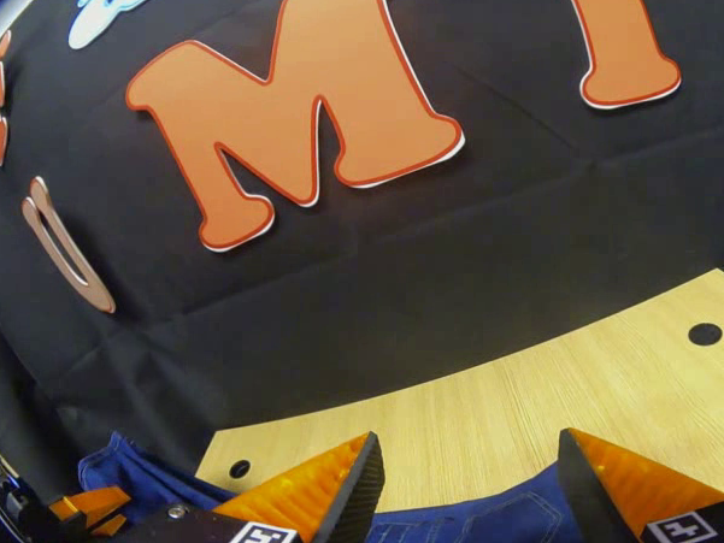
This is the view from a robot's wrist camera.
how far between the black cloth wall at [466, 289] and the spot at [195, 370]
Answer in centimetres. Answer: I get 51.6 centimetres.
how far between the spot at [517, 82] and the spot at [393, 245]
Answer in centimetres. Answer: I get 27.4 centimetres.
how far between the spot at [249, 334] and the spot at [295, 204]
Answer in centimetres. Answer: I get 26.2 centimetres.
how far between the spot at [548, 170] and the spot at [625, 502]
Answer in centimetres. Answer: I get 44.3 centimetres.
Tell me the distance between the camera and the black cloth wall at [466, 289]. Answer in centimetres. Answer: That's 52.9 centimetres.
